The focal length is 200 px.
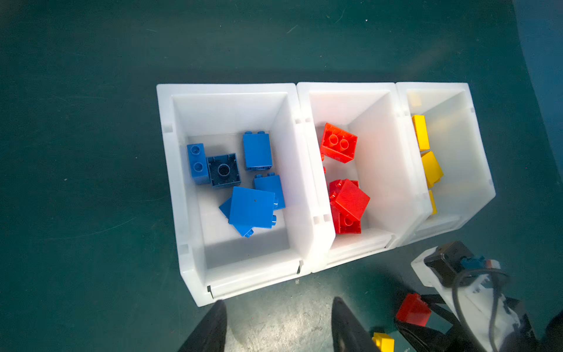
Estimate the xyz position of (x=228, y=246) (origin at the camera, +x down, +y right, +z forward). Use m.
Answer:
(0.065, -0.058, 0.228)

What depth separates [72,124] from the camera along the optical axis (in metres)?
0.205

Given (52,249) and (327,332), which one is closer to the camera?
(52,249)

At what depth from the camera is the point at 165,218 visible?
216 mm

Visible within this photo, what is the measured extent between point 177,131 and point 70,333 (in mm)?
206

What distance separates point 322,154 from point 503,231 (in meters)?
0.367

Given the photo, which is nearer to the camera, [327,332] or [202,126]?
[202,126]

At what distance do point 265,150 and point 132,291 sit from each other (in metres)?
0.195

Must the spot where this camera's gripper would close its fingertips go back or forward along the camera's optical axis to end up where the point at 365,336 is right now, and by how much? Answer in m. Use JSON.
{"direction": "back", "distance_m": 0.026}

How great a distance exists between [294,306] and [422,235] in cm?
18.7

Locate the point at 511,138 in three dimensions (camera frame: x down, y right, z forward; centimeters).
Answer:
(-8.7, 45.3, 38.3)

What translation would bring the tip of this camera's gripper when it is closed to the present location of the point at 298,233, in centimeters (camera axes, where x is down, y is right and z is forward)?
(-0.3, 2.3, 11.7)

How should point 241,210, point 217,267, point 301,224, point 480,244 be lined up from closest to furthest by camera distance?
point 241,210
point 301,224
point 217,267
point 480,244

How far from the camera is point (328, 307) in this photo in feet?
0.826

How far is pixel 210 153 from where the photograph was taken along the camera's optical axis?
0.773 feet

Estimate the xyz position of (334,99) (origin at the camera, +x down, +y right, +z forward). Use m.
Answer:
(-0.088, 0.061, 0.215)

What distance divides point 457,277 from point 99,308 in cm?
34.2

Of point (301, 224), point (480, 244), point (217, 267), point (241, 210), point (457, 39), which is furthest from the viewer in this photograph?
point (457, 39)

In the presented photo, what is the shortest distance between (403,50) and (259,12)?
0.249 meters

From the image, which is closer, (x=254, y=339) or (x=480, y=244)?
(x=254, y=339)

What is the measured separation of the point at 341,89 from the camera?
0.203 meters

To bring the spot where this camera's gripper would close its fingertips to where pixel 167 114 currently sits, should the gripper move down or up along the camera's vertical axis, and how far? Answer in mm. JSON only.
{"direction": "up", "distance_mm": 104}

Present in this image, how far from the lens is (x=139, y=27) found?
233 millimetres

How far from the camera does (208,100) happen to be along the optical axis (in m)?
0.174

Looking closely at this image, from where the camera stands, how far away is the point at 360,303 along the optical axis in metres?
0.264

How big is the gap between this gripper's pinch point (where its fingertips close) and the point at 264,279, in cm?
11.4

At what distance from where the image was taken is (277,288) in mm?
238
